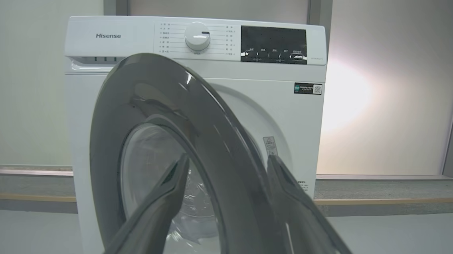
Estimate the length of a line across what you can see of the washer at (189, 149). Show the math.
True span ≈ 56.9 cm
Opposite edges: (71, 145), (317, 155)
Apparent span = √((317 - 71)² + (155 - 145)²) = 246 px
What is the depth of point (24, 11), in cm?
110.6
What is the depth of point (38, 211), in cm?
119.2
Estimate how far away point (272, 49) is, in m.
0.410
